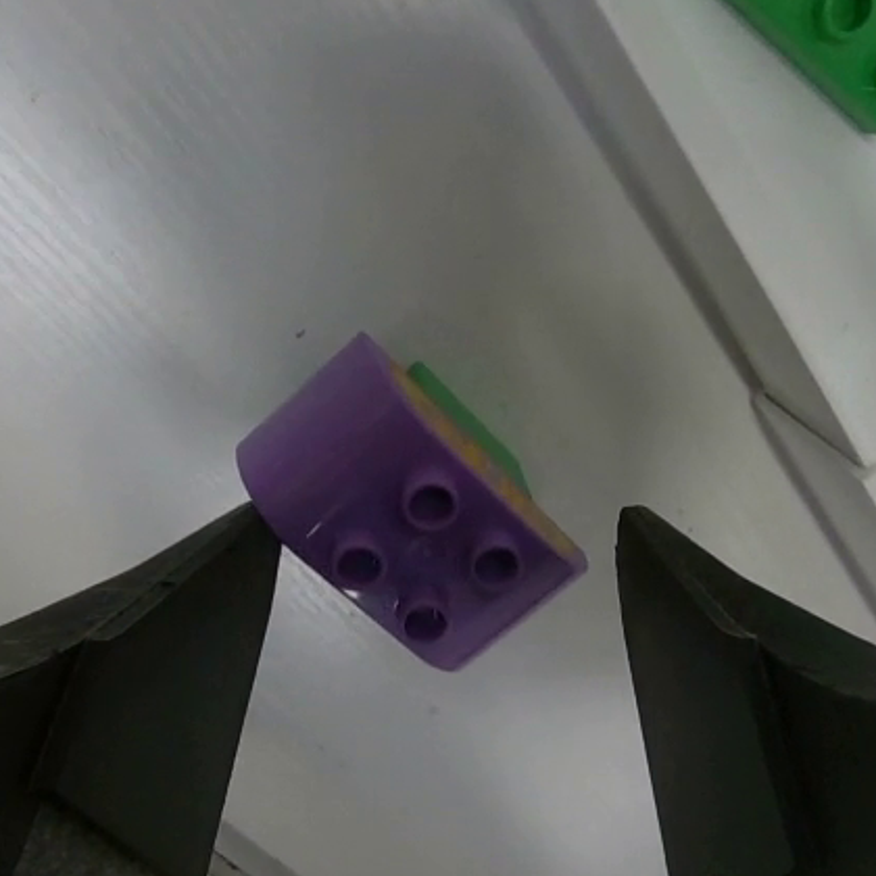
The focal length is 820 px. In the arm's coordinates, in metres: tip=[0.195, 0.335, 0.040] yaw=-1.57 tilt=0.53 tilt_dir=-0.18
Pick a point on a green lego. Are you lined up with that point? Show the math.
Green lego: at (870, 5)
Going straight down, the gripper lands at: (443, 522)
Offset right in the image ~ 0.072 m
Offset up in the image ~ 0.088 m
Image right, in the arm's axes = (cos(yaw), sin(yaw)) = (cos(-1.57), sin(-1.57)) = (0.001, -1.000)
Image up, in the arm's axes = (-sin(yaw), cos(yaw)) = (1.000, 0.001)
Move = offset right * image right + offset up * image up = 0.072 * (0.001, -1.000) + 0.088 * (1.000, 0.001) = (0.088, -0.072) m
Goal = tip + move = (0.195, 0.335) + (0.088, -0.072) = (0.283, 0.263) m
Distance to move = sqrt(0.088**2 + (-0.072)**2) = 0.114 m
Lined up (within 0.02 m)? 0.114 >= 0.02, so no
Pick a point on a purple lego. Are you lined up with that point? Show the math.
Purple lego: at (361, 474)
Going straight down, the gripper lands at: (443, 522)
Offset right in the image ~ -0.013 m
Offset up in the image ~ 0.016 m
Image right, in the arm's axes = (cos(yaw), sin(yaw)) = (cos(-1.57), sin(-1.57)) = (0.001, -1.000)
Image up, in the arm's axes = (-sin(yaw), cos(yaw)) = (1.000, 0.001)
Move = offset right * image right + offset up * image up = -0.013 * (0.001, -1.000) + 0.016 * (1.000, 0.001) = (0.016, 0.013) m
Goal = tip + move = (0.195, 0.335) + (0.016, 0.013) = (0.211, 0.348) m
Distance to move = sqrt(0.016**2 + 0.013**2) = 0.021 m
Lined up (within 0.02 m)? 0.021 >= 0.02, so no
